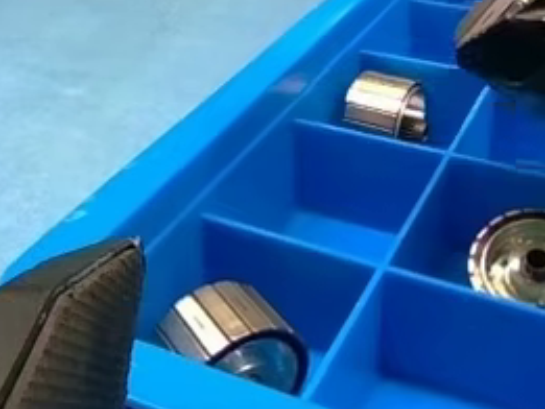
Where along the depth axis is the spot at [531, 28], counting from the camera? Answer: 6.9 inches
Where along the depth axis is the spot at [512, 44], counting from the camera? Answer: 7.2 inches
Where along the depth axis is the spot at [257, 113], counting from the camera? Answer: 9.4 inches
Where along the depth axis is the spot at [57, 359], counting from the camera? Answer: 3.1 inches
